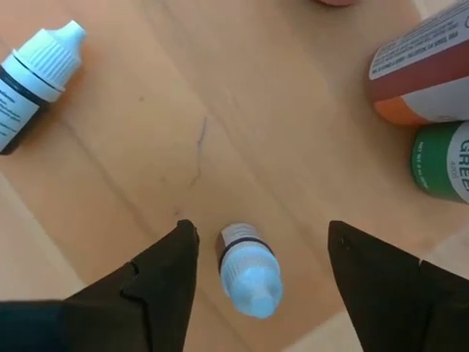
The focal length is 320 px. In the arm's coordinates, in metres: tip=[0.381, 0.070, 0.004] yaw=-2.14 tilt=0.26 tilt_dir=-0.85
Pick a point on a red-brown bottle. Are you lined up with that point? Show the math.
Red-brown bottle: at (458, 64)
Going straight down, the gripper lands at: (264, 232)
Offset right in the image ≈ 0.047 m
Offset up in the image ≈ 0.051 m
Image right, in the arm's axes = (cos(yaw), sin(yaw)) = (cos(-2.14), sin(-2.14)) = (-0.539, -0.842)
Image up, in the arm's axes = (-sin(yaw), cos(yaw)) = (0.842, -0.539)
Move = offset right × image right + offset up × image up = 0.047 × (-0.539, -0.842) + 0.051 × (0.842, -0.539) = (0.018, -0.067) m
Goal = tip + move = (0.381, 0.070) + (0.018, -0.067) = (0.399, 0.003) m
Distance to move = √(0.018² + (-0.067)²) = 0.069 m
Lined up (within 0.02 m)? 0.069 ≥ 0.02, so no
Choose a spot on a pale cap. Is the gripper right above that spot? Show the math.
Pale cap: at (247, 271)
Going straight down, the gripper lands at: (264, 232)
Offset right in the image ≈ -0.008 m
Offset up in the image ≈ -0.004 m
Image right, in the arm's axes = (cos(yaw), sin(yaw)) = (cos(-2.14), sin(-2.14)) = (-0.539, -0.842)
Image up, in the arm's axes = (-sin(yaw), cos(yaw)) = (0.842, -0.539)
Move = offset right × image right + offset up × image up = -0.008 × (-0.539, -0.842) + (-0.004) × (0.842, -0.539) = (0.001, 0.009) m
Goal = tip + move = (0.381, 0.070) + (0.001, 0.009) = (0.382, 0.079) m
Distance to move = √(0.001² + 0.009²) = 0.009 m
Lined up (within 0.02 m)? 0.009 < 0.02, so yes
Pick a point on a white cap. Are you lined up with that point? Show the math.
White cap: at (49, 59)
Going straight down, the gripper lands at: (264, 232)
Offset right in the image ≈ -0.068 m
Offset up in the image ≈ 0.056 m
Image right, in the arm's axes = (cos(yaw), sin(yaw)) = (cos(-2.14), sin(-2.14)) = (-0.539, -0.842)
Image up, in the arm's axes = (-sin(yaw), cos(yaw)) = (0.842, -0.539)
Move = offset right × image right + offset up × image up = -0.068 × (-0.539, -0.842) + 0.056 × (0.842, -0.539) = (0.084, 0.027) m
Goal = tip + move = (0.381, 0.070) + (0.084, 0.027) = (0.465, 0.097) m
Distance to move = √(0.084² + 0.027²) = 0.088 m
Lined up (within 0.02 m)? 0.088 ≥ 0.02, so no
